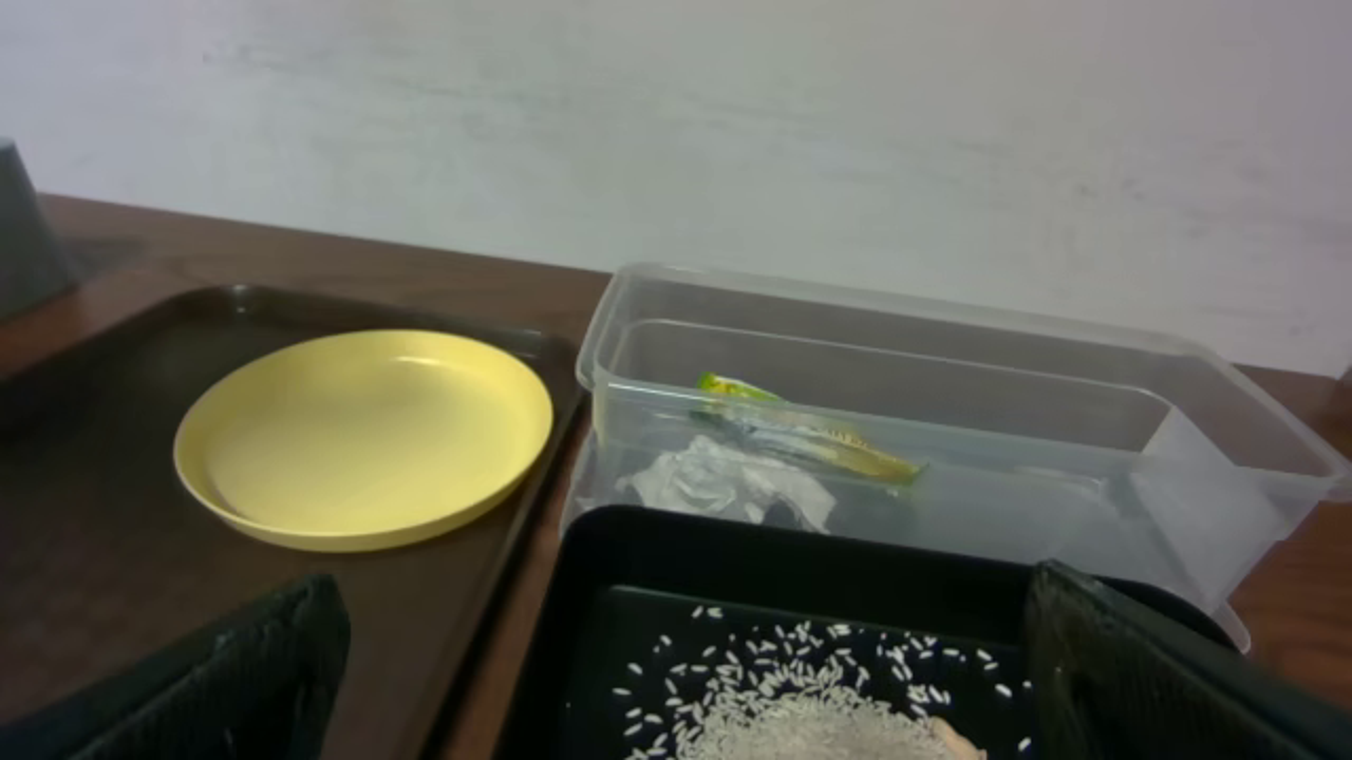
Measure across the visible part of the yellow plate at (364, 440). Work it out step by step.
True size ~ 18.1 cm
Opposite edges: (176, 441), (546, 441)
Size in pixels = 546 - 176 = 370 px
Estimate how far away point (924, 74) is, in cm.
50.6
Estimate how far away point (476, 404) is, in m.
0.41
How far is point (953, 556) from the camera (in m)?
0.28
